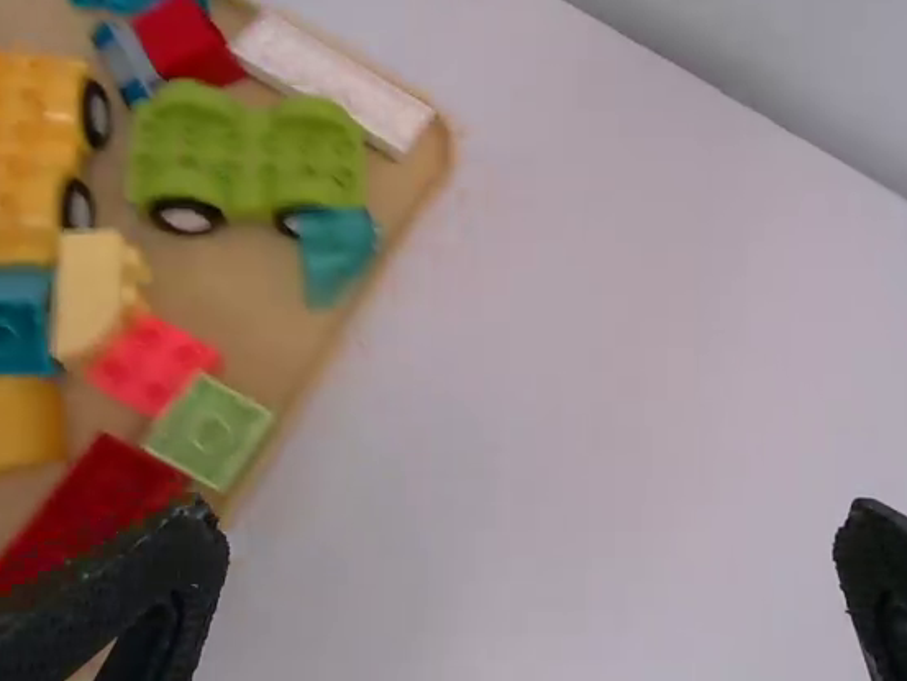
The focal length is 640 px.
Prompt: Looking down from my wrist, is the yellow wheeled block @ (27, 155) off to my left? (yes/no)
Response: yes

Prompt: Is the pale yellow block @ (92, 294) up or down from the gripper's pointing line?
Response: down

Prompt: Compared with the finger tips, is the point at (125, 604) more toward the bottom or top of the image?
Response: bottom

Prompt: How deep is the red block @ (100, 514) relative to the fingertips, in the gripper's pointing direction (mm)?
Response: ~89 mm

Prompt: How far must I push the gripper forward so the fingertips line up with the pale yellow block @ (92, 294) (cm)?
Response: ~13.5 cm

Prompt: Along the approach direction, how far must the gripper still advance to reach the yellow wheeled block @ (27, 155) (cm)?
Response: ~17.4 cm

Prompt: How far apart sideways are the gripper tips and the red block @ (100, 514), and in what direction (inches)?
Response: left: 5.6 in

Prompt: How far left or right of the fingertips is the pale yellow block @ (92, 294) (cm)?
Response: left: 15.5 cm

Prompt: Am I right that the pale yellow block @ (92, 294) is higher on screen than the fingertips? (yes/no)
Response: yes

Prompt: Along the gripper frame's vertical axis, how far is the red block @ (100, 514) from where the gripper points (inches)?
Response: down: 3.3 in

